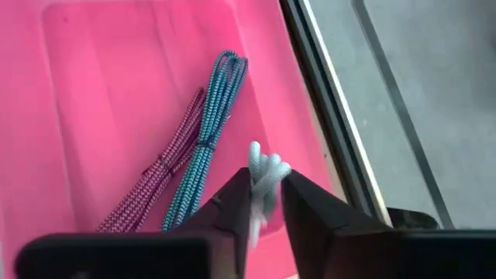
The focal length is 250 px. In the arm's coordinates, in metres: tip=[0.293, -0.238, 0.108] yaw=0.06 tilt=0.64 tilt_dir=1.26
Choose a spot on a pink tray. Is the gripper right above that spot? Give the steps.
Pink tray: at (107, 60)
Spot straight below the gripper: (223, 189)
Gap right in the image ≈ -0.104 m
Gap up in the image ≈ 0.104 m
Image right, in the arm's axes = (cos(yaw), sin(yaw)) = (cos(0.06), sin(0.06)) = (0.998, 0.060)
Image up, in the arm's axes = (-sin(yaw), cos(yaw)) = (-0.060, 0.998)
Move = gap right × image right + gap up × image up = -0.104 × (0.998, 0.060) + 0.104 × (-0.060, 0.998) = (-0.110, 0.098) m
Target = tip + move = (0.293, -0.238) + (-0.110, 0.098) = (0.183, -0.140) m
Length of the move = √((-0.110)² + 0.098²) = 0.147 m
Lined up (within 0.02 m)? 0.147 ≥ 0.02, so no
